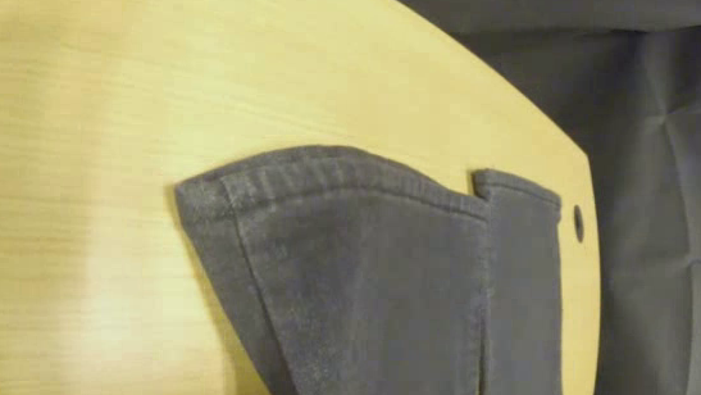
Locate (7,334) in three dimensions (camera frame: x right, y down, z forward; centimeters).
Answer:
(-12.0, 4.9, 9.8)

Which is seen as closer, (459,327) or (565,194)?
(459,327)

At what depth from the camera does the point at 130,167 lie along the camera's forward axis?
14.6 centimetres

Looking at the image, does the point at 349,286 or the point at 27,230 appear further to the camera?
the point at 349,286

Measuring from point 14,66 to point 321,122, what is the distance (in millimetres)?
160

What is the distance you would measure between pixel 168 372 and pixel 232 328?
35 mm

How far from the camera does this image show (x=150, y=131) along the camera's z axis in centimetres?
15.5

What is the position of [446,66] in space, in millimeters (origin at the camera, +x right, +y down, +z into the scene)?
(88, -139, 354)

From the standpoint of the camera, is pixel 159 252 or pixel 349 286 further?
pixel 349 286

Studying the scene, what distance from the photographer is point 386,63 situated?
0.284m

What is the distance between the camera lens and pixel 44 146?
122 mm

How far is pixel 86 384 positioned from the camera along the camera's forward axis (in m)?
0.113

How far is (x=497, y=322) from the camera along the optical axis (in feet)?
0.996

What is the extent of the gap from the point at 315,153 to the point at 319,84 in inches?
2.34

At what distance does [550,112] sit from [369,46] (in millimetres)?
981

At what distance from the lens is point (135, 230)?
0.142 metres

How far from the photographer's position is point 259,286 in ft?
0.521

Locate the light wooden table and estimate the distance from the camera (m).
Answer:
(83, 171), 0.132 m
